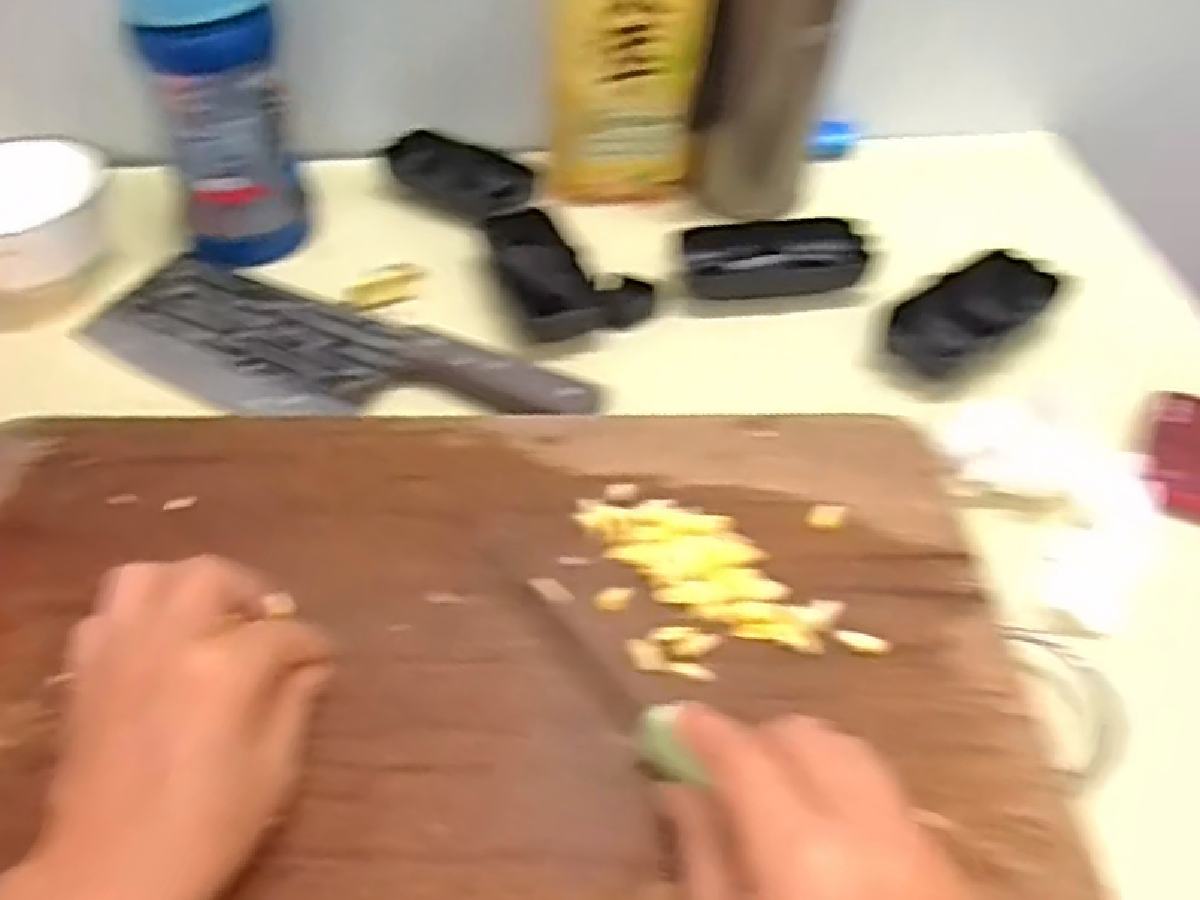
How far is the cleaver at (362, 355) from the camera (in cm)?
51.1
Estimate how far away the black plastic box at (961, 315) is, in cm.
50.9
